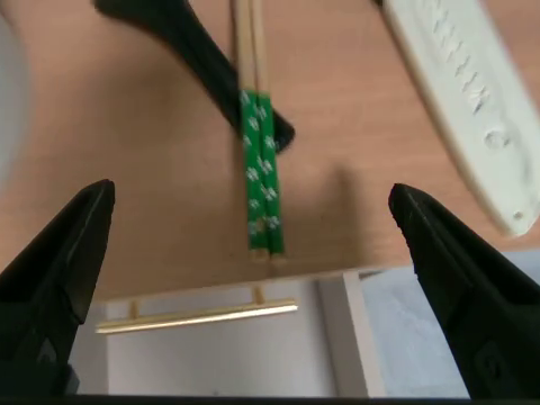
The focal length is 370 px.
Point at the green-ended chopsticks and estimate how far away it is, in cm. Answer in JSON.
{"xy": [258, 169], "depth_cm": 15.0}
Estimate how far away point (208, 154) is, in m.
0.162
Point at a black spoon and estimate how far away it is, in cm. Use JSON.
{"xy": [189, 52], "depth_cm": 17.1}
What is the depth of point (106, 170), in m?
0.159
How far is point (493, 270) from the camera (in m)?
0.084
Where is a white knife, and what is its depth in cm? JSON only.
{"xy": [466, 89], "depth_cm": 16.6}
